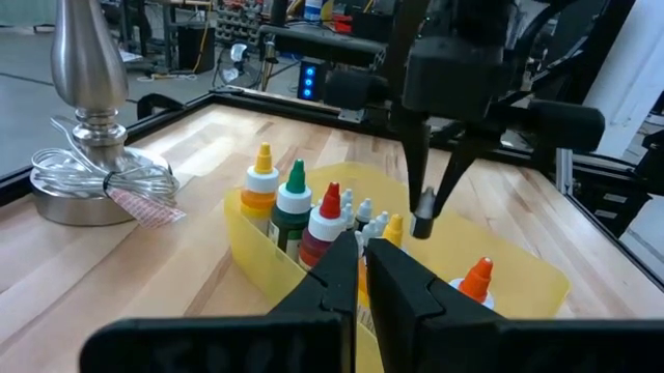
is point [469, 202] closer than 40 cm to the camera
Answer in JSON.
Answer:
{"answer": false}
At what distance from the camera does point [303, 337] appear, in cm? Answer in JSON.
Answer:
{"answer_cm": 3}
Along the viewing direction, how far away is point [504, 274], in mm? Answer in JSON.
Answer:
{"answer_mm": 341}
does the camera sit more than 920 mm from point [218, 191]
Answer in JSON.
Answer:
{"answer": false}
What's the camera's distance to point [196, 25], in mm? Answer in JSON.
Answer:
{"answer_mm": 3887}
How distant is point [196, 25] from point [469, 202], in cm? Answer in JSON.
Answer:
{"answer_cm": 424}
